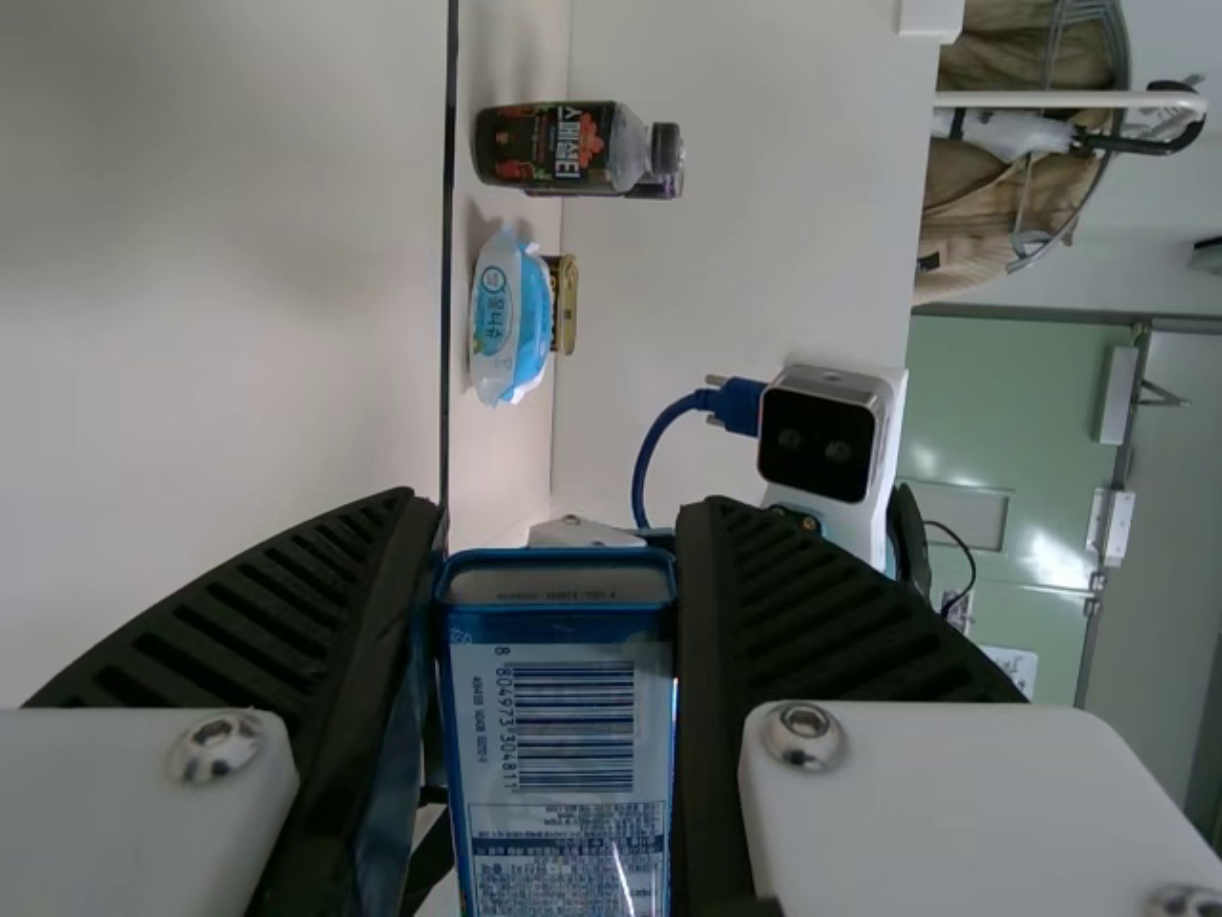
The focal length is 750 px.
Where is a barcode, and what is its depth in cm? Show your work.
Location: (575, 705)
Edges: (518, 726), (634, 726)
Size in the image = 634 - 518 = 116 px
Physical size: about 1.7 cm
Depth = focal length * physical size / size in the image = 750 * 1.7 / 116 = 11.0 cm
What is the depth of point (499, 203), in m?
0.675
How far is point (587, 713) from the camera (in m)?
0.110
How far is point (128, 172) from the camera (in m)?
0.296
